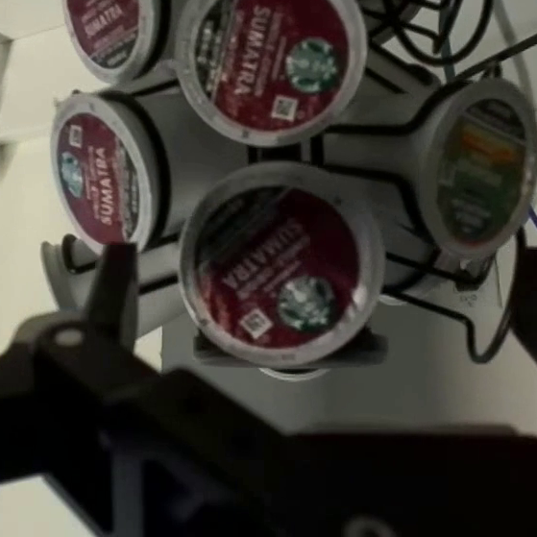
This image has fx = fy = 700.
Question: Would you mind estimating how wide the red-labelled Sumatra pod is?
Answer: about 4.8 centimetres

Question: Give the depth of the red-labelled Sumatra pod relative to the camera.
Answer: about 16.8 centimetres

